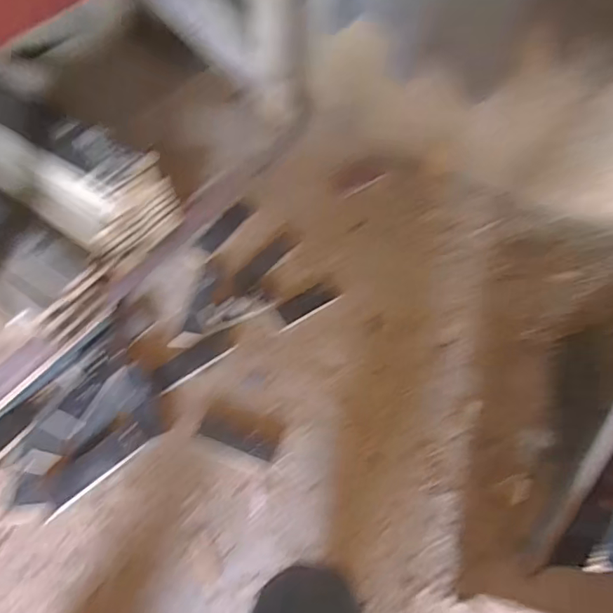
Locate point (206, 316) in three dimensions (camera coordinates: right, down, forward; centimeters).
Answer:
(-19.6, 2.0, 96.6)

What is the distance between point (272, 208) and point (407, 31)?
445 millimetres

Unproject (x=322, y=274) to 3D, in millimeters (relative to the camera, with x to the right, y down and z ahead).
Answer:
(35, -68, 1055)

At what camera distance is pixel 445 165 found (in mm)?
1090

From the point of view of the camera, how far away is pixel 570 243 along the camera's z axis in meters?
1.021

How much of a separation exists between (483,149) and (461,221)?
0.156 meters

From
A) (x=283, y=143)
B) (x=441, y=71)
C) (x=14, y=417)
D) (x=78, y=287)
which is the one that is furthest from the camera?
(x=283, y=143)

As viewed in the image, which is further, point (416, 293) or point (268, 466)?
point (416, 293)

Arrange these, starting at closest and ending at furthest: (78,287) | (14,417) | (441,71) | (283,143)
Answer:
(78,287) < (14,417) < (441,71) < (283,143)

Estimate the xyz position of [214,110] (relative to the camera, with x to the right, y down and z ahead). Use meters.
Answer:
(-0.195, -0.414, 1.043)

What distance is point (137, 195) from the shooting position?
78.1 cm

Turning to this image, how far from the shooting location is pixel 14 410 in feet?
2.752

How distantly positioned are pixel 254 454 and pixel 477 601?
392 mm

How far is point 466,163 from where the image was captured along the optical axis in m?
1.057

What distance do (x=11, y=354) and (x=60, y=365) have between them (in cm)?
9.5

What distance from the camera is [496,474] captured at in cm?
83.6

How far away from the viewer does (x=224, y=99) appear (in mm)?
1054

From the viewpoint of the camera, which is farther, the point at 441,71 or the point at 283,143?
the point at 283,143

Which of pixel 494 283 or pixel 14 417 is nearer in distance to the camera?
pixel 14 417

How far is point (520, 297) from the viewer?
994mm

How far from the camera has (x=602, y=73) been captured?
2.772 feet

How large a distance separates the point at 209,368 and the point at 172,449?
161 millimetres

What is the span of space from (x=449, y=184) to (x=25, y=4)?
83.6 cm
